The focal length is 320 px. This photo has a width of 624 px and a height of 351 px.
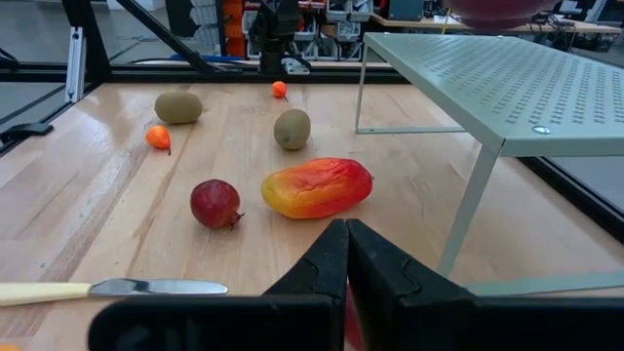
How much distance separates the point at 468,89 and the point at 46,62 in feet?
2.798

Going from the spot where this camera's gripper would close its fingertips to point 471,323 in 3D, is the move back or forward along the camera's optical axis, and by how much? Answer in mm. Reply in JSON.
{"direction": "back", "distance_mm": 74}

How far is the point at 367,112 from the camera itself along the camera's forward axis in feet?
1.949

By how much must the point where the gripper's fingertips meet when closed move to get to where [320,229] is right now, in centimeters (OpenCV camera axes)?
(-0.4, 3.8, 22.3)

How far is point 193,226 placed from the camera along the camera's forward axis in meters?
0.327

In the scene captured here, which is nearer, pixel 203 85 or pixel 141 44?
pixel 203 85

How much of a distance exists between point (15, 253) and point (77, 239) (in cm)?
4.9

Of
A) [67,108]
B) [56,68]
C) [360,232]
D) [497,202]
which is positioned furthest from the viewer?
[56,68]

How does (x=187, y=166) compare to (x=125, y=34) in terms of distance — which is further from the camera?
(x=125, y=34)

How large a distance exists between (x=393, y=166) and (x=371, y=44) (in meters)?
0.166

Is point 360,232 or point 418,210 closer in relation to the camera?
point 360,232

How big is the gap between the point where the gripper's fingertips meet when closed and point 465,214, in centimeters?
14.9

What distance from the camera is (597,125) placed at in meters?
0.203

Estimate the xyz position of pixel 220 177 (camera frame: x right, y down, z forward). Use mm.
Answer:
(-120, 2, 402)

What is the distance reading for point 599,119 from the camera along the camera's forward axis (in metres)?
0.212

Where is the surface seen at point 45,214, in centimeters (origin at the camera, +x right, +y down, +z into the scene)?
(-28.7, 4.1, 33.1)

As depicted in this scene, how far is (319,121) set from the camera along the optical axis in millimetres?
556

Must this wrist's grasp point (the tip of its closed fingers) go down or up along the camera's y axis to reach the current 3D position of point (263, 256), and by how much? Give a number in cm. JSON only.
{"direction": "down", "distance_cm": 5.8}

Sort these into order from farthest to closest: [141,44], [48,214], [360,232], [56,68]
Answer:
1. [141,44]
2. [56,68]
3. [48,214]
4. [360,232]

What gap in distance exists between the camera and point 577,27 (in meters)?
2.429

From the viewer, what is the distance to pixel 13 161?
0.413 m

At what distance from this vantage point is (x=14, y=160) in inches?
16.37

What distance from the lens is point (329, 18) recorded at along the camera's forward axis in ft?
7.244

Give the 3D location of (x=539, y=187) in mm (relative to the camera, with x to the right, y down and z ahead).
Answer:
(301, 15, 415)

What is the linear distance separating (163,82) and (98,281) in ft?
1.762

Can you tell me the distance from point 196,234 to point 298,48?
2.207 metres

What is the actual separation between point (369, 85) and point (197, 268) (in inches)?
23.05
